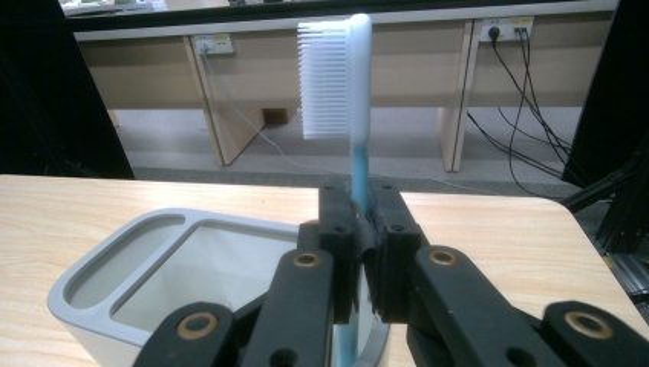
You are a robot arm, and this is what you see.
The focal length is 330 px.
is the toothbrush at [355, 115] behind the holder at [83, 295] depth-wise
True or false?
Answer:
False.
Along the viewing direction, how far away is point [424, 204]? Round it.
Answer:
37 centimetres.
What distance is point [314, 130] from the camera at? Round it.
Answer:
9 centimetres.
